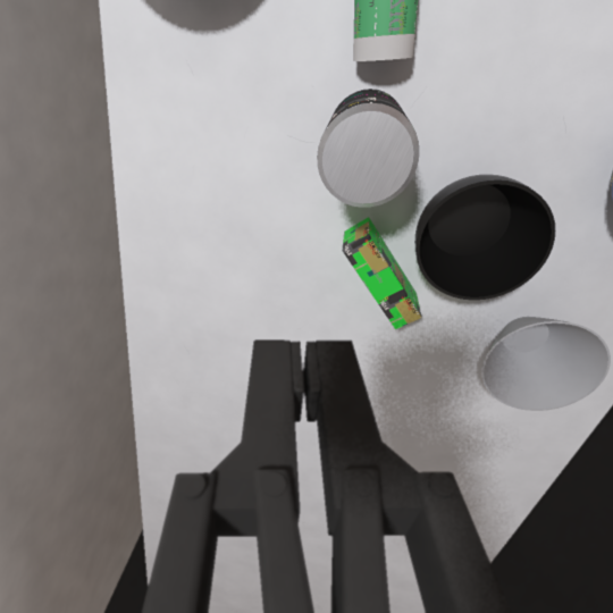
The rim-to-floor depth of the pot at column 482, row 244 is 5.8 centimeters.
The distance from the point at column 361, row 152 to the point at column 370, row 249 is 12.1 centimeters.
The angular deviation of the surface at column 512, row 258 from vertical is 16°.
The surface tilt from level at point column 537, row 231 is 80°.
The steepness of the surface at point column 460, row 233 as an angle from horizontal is 0°.
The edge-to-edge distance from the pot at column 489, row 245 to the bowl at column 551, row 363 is 4.2 centimeters.
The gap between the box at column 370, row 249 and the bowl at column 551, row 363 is 7.1 centimeters.
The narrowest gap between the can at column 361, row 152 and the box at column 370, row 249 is 4.7 centimeters.
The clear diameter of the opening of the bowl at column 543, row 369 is 10.5 centimeters.
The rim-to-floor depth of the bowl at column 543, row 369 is 5.6 centimeters.
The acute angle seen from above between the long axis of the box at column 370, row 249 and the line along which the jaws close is 53°.
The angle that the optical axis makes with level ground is 58°.
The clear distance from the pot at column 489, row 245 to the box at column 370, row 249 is 2.3 centimeters.
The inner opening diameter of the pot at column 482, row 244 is 10.0 centimeters.
